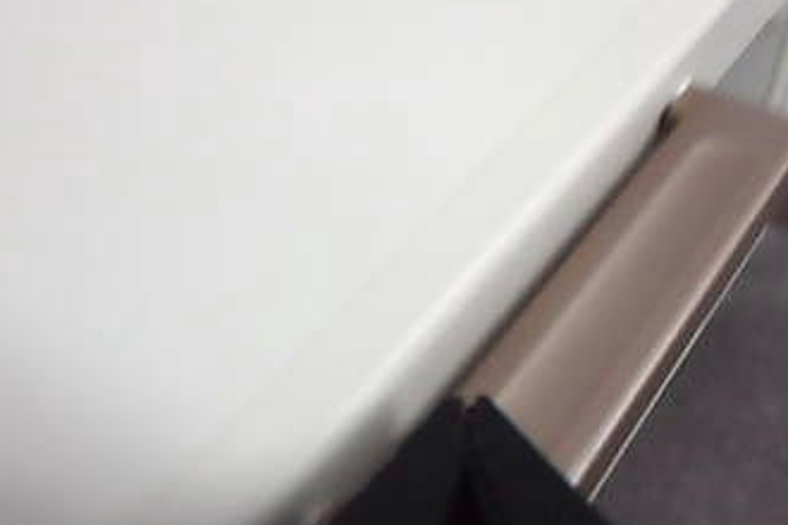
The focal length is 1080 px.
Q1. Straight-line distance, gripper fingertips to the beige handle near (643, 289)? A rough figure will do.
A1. About 7 centimetres

